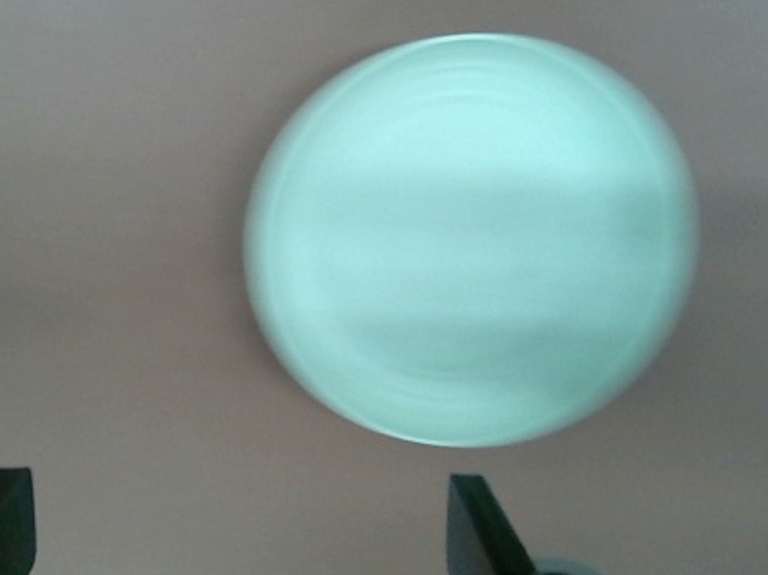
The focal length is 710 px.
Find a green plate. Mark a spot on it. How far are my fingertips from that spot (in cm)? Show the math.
Where the fingertips would meet: at (247, 488), depth ≈ 16.4 cm
Green plate: at (474, 224), depth ≈ 38.9 cm
Forward = object depth − fingertip depth = 38.9 − 16.4 = 22.5 cm
Right of the fingertips ≈ 11.0 cm
Down from the fingertips ≈ -6.4 cm
Total distance = √(forward² + right² + down²) = √(22.5² + 11.0² + (-6.4)²) = 25.8 cm
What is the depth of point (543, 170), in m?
0.380
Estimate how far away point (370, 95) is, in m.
0.368
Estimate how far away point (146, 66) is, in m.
0.385
